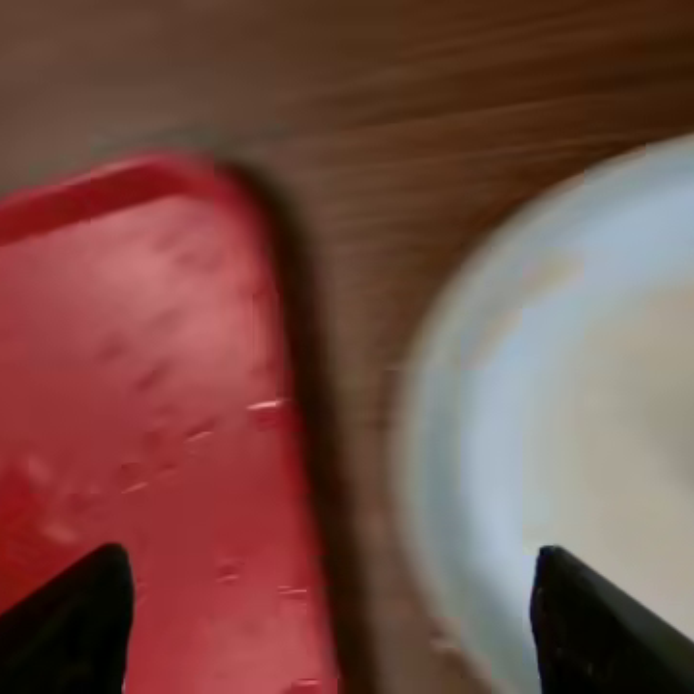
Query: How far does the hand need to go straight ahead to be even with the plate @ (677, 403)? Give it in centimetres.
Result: 9.1 centimetres more.
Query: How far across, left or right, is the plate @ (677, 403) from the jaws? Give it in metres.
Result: 0.103 metres right, approximately.
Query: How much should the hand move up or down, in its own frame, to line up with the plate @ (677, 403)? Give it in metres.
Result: Shift 0.022 metres down.
